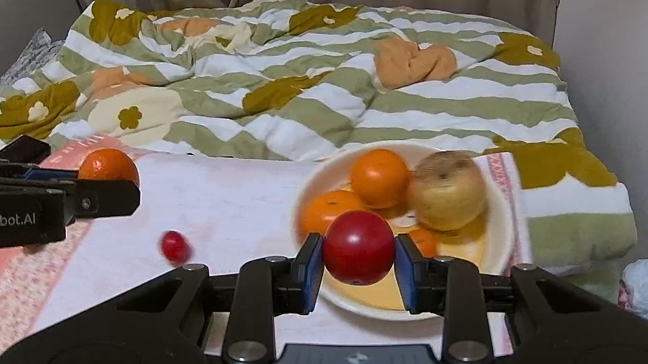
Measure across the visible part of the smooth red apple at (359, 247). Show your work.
True size ≈ 2.7 cm
Edge pixels: (359, 210), (359, 285)
Size in pixels = 285 - 210 = 75 px
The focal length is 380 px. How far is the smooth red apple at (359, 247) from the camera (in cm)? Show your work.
Depth = focal length · true size / size in pixels = 380 · 2.7 / 75 = 13.7 cm
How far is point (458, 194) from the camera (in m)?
0.301
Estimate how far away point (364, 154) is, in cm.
36.3
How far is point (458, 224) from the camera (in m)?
0.310
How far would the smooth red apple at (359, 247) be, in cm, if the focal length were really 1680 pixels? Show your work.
Depth = focal length · true size / size in pixels = 1680 · 2.7 / 75 = 60.5 cm
